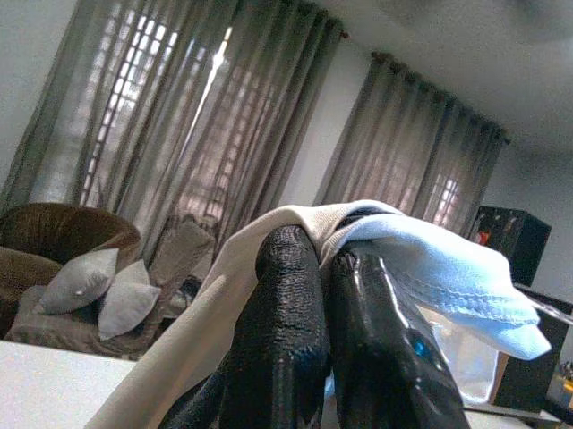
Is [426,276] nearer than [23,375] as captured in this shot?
Yes

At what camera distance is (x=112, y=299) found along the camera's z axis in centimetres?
126.9

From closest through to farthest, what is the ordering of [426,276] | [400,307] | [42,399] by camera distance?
[400,307]
[426,276]
[42,399]

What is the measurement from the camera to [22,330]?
1.100 m

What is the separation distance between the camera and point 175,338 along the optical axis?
11.3cm

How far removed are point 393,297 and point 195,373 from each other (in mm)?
71

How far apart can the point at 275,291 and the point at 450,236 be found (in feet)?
0.188

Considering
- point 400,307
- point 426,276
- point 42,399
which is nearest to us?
point 400,307

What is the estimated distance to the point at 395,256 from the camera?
0.095 m

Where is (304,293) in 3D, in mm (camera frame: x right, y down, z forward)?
(3, 15, 67)

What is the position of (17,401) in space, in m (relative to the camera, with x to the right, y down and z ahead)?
(-0.357, 0.248, 0.479)

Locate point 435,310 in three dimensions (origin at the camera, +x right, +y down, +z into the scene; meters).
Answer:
(0.040, 0.026, 0.098)

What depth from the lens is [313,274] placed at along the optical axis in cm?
7.2

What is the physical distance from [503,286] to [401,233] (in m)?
0.038

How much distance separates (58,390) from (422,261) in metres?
0.620

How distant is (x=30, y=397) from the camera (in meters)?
0.496

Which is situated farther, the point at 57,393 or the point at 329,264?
the point at 57,393

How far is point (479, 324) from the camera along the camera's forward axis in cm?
10.1

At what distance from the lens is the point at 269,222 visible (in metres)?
0.105

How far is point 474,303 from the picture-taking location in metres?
0.099

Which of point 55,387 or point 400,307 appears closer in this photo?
point 400,307

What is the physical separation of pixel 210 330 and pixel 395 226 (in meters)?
0.064
